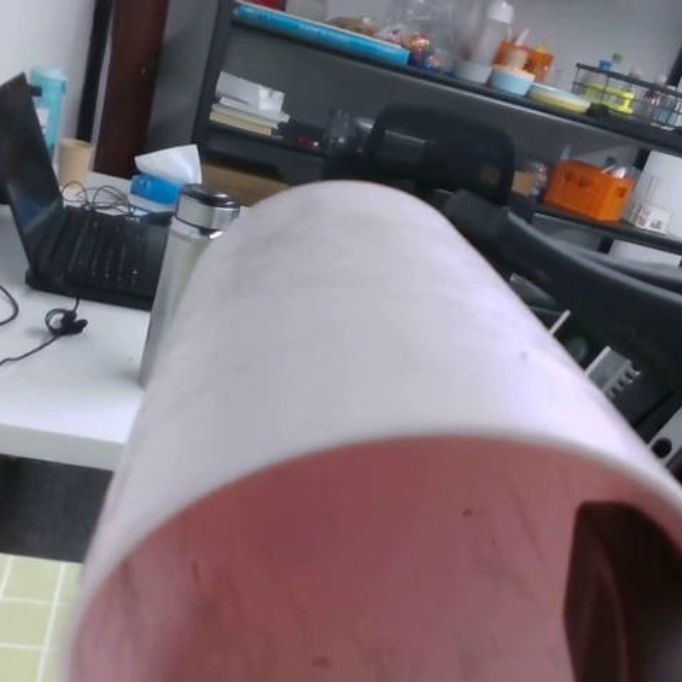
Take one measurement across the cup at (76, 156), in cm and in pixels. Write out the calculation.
Physical size: about 7.4 cm
Edges: (76, 139), (76, 182)
Apparent size = 182 - 139 = 43 px
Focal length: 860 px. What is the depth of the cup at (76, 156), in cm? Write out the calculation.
Distance = focal length * physical size / apparent size = 860 * 7.4 / 43 = 148.0 cm
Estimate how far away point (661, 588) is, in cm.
9.0
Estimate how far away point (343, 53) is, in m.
2.07
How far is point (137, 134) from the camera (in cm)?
213.8
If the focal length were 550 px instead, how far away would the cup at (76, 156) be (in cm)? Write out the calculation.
Distance = focal length * physical size / apparent size = 550 * 7.4 / 43 = 94.7 cm
